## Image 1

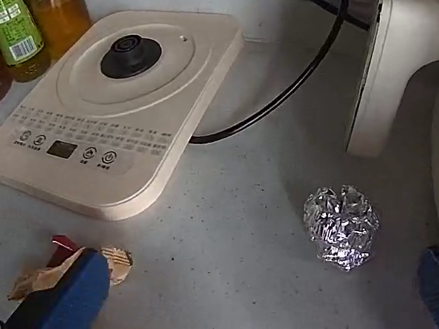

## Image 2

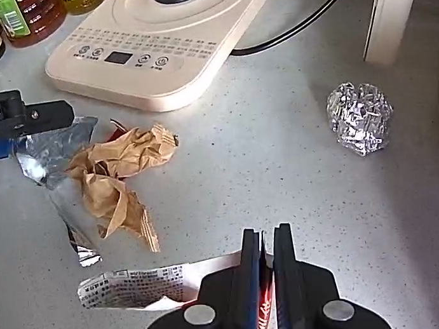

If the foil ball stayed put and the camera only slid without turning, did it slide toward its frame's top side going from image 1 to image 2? no
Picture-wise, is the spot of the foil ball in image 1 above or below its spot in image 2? below
